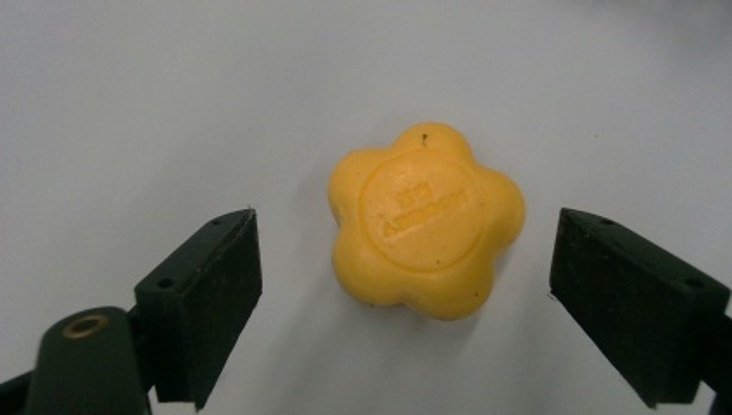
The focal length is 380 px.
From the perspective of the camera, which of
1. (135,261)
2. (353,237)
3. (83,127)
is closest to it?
(353,237)

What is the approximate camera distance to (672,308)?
0.064m

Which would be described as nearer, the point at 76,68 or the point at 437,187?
the point at 437,187

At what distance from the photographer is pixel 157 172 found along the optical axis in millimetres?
164

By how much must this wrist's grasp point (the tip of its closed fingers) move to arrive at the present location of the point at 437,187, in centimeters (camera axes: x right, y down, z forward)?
(1.2, -1.4, 0.2)

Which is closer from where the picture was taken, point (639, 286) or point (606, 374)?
point (639, 286)

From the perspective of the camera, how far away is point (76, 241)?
0.518ft

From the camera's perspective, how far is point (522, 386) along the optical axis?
12.9 cm

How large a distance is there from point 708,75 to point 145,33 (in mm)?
257

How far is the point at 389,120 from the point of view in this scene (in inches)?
6.35

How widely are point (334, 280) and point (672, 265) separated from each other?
0.104 m

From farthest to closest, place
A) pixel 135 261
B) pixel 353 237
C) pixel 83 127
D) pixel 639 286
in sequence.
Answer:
pixel 83 127, pixel 135 261, pixel 353 237, pixel 639 286

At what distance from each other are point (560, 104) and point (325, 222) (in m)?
0.110

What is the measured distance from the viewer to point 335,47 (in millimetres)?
174

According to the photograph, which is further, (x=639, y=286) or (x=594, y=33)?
(x=594, y=33)

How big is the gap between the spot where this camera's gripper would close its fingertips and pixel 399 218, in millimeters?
4

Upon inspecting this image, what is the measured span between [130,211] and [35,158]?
58 millimetres

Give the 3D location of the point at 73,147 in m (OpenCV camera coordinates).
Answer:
(-0.135, -0.028, 0.171)

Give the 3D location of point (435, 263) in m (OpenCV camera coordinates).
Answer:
(0.020, 0.016, 0.109)

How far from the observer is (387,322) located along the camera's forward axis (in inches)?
5.44

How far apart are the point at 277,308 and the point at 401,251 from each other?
0.198ft

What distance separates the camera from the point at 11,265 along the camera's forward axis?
0.157m

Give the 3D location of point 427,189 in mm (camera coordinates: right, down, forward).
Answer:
(19, -6, 116)

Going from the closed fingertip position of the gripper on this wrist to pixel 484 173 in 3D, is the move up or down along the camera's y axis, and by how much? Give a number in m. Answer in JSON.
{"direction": "up", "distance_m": 0.018}

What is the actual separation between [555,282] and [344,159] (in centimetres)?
7.2

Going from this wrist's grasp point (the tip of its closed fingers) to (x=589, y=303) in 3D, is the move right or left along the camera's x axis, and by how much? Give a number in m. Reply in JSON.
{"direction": "right", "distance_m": 0.040}

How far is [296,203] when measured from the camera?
15.4cm
